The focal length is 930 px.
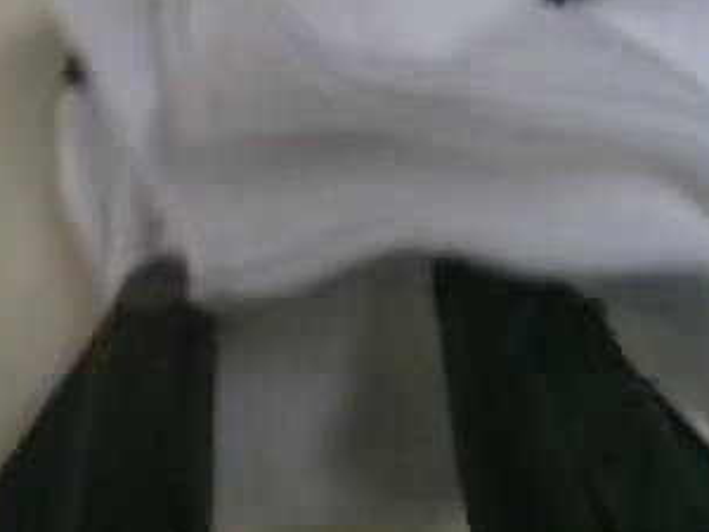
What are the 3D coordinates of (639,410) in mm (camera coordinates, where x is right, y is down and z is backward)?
(20, 10, -71)

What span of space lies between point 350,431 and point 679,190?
3.8 cm

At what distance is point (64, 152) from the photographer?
0.109 metres

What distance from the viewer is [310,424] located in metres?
0.096

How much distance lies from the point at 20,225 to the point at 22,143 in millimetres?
11

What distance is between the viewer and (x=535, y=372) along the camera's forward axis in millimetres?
73

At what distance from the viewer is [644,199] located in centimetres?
8.7

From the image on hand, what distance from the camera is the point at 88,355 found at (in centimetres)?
8.0

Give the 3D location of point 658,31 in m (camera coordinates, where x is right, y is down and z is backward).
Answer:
(0.031, -0.024, -0.099)

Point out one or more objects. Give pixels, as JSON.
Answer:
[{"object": "white socks", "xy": [504, 69]}]

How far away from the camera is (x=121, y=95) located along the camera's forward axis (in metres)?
0.102

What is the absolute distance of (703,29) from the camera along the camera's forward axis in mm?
101

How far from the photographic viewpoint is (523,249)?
82 mm
